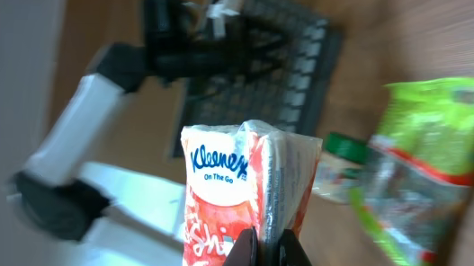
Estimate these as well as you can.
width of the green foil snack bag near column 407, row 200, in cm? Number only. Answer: 11.0
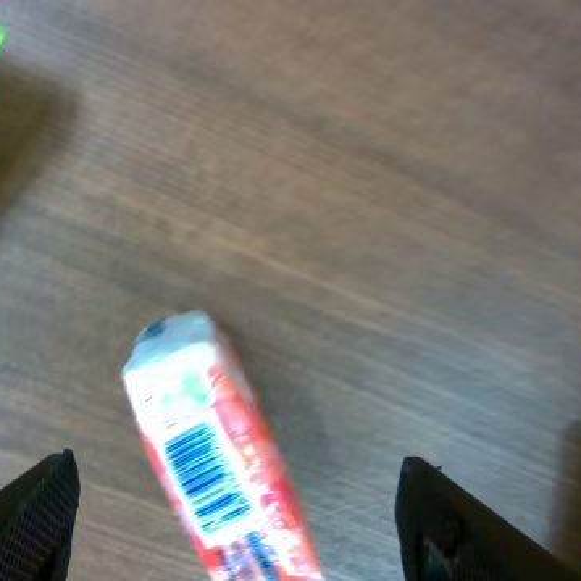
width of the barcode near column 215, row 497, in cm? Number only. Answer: 1.3
